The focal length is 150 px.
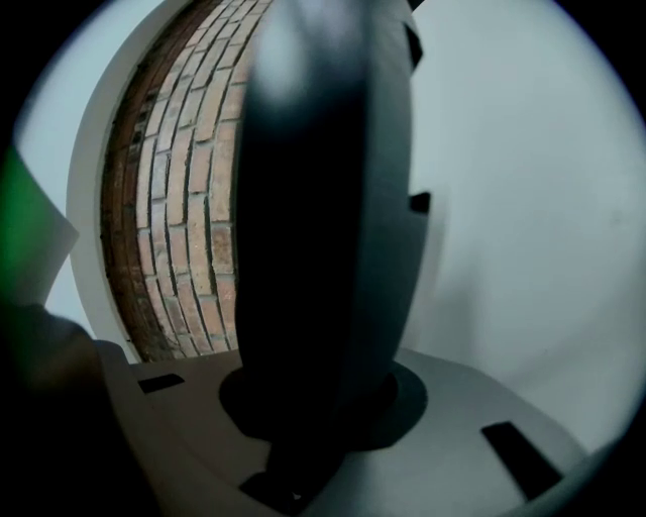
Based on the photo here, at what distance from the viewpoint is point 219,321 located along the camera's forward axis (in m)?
0.321

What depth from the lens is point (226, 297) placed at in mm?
314

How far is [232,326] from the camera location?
1.088 ft

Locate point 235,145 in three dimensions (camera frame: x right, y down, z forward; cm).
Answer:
(-18.9, -23.7, 25.1)

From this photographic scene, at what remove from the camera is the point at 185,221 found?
0.258 m

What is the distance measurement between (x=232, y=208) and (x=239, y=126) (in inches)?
7.24

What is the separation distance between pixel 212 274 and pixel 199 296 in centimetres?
7.2

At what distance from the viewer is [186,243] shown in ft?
0.879

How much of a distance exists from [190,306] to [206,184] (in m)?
0.290

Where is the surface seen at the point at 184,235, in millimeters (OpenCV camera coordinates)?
(-310, -50, 263)

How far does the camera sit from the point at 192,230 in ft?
0.874

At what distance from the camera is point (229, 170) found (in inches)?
10.25

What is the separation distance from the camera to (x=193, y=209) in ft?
0.845

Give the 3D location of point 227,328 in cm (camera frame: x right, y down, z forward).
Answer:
(-24.9, 17.8, 32.9)

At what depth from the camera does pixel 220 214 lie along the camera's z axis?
27.6 cm
